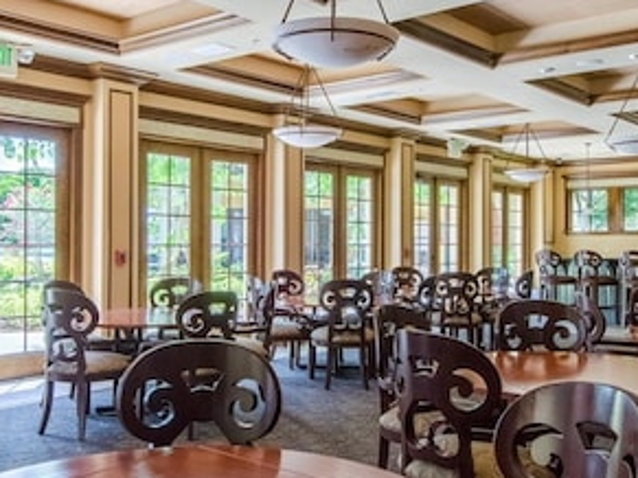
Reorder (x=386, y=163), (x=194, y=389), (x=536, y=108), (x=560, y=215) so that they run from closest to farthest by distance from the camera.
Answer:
(x=194, y=389), (x=536, y=108), (x=386, y=163), (x=560, y=215)

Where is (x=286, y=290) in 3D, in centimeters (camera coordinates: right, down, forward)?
(-32, 50, 728)

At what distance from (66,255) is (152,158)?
4.11 ft

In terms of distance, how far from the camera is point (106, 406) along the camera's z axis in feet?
17.1

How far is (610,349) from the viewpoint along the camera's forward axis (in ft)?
17.3

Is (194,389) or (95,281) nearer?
(194,389)

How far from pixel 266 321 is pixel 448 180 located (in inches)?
247

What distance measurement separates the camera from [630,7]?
5.24 metres

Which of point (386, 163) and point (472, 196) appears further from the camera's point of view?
point (472, 196)

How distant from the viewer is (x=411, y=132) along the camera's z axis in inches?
383

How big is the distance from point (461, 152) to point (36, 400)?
741cm

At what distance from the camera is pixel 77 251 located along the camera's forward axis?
20.9ft

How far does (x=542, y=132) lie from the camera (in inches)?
406

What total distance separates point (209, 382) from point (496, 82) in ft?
16.7

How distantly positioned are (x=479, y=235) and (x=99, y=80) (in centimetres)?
693

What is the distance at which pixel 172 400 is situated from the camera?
2104 millimetres

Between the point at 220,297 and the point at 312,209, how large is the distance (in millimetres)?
4308

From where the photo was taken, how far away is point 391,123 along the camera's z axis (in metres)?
9.11

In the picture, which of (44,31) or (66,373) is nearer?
(66,373)

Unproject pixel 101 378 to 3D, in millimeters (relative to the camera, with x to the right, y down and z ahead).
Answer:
(-1286, 822, 4431)

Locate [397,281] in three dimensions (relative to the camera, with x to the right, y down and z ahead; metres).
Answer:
(0.82, 0.44, 7.92)

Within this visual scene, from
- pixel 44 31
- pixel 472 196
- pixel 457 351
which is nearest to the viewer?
pixel 457 351

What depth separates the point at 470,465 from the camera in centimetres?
250
